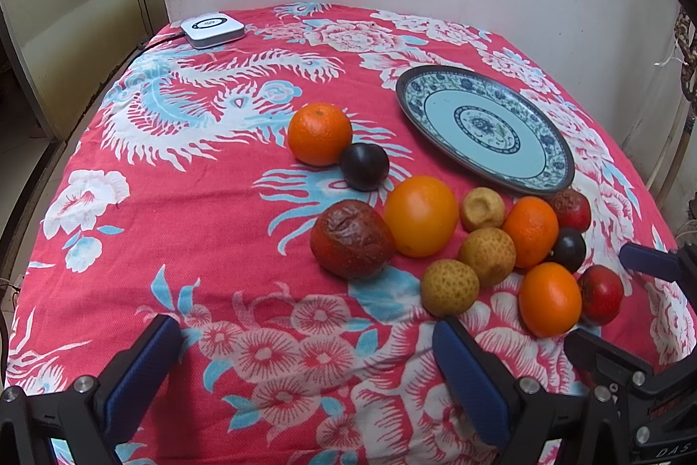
Find the true width of the smaller orange at (x=319, y=129). 3.3 centimeters
how wide would u say the wrinkled dark red fruit at (x=352, y=243) is 3.0 centimeters
